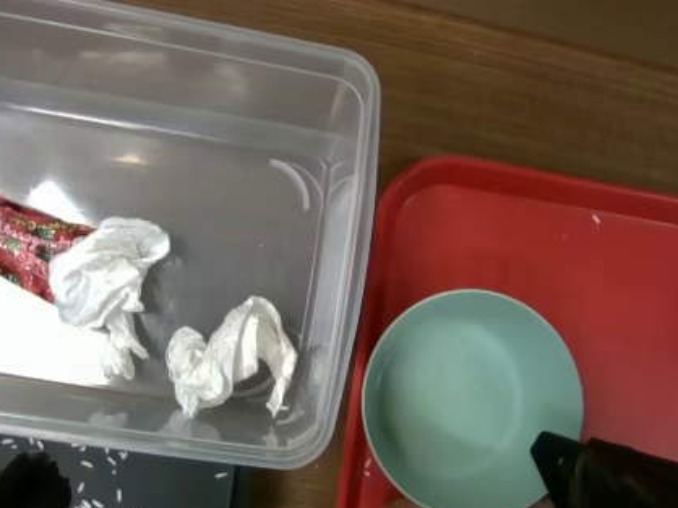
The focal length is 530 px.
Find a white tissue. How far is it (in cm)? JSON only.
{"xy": [96, 276], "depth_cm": 28.4}
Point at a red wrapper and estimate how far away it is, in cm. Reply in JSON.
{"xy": [10, 236], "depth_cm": 29.5}
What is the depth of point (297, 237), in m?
0.33
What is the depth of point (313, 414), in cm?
22.7
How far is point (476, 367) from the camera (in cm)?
32.4
